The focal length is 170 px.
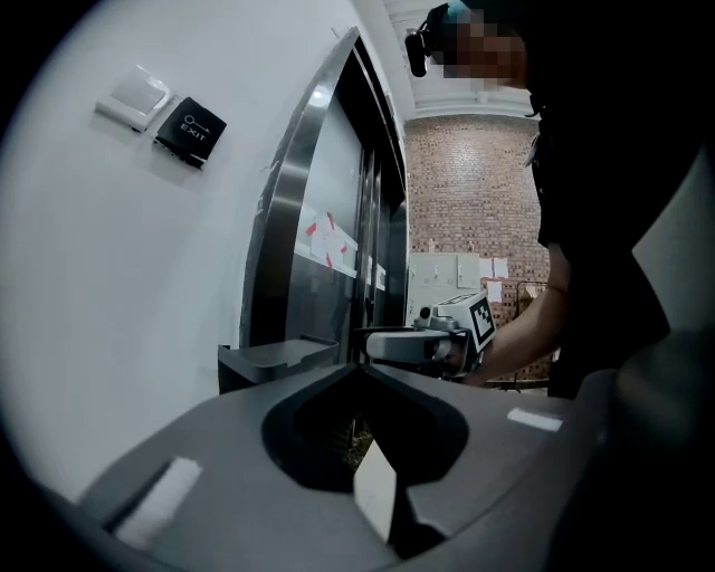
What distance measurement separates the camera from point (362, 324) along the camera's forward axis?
603 millimetres
